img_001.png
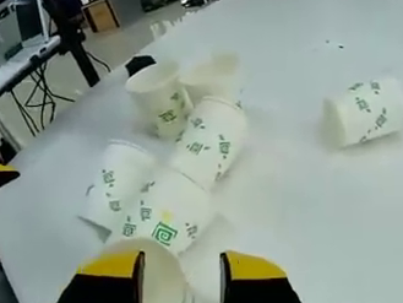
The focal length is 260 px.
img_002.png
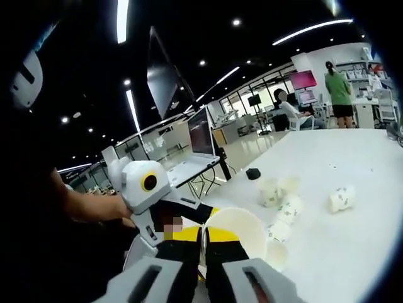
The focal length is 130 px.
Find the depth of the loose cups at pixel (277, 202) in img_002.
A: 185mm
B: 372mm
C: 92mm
B: 372mm
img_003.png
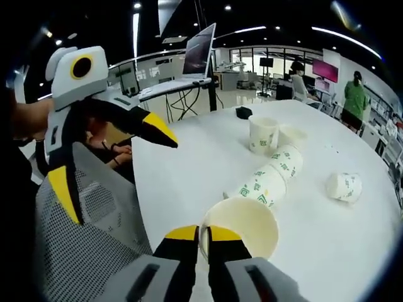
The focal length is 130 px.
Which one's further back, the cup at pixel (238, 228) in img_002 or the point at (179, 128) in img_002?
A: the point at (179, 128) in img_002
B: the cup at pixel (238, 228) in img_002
A: the point at (179, 128) in img_002
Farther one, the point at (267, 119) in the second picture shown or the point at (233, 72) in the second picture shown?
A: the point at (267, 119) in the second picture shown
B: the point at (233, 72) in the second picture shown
A: the point at (267, 119) in the second picture shown
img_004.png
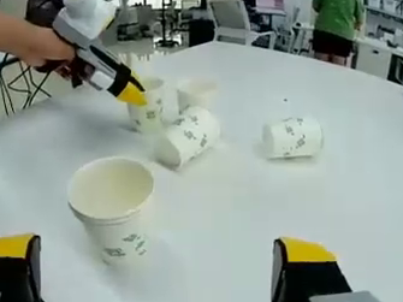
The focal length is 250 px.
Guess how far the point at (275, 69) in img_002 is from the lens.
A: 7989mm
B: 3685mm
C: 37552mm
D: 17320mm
B: 3685mm
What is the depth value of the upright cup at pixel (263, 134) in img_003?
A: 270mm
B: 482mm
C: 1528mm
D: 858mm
A: 270mm
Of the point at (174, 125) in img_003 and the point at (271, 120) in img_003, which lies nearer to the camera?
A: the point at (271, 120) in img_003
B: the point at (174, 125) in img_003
A: the point at (271, 120) in img_003
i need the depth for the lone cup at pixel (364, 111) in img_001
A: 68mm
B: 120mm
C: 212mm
C: 212mm
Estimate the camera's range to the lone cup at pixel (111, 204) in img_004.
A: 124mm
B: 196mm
B: 196mm
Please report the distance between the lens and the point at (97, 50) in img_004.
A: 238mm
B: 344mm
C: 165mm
B: 344mm
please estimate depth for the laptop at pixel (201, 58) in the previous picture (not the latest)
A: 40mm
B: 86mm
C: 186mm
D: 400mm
D: 400mm
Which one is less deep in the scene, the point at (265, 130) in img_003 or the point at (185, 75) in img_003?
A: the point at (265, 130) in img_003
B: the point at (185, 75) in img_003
A: the point at (265, 130) in img_003
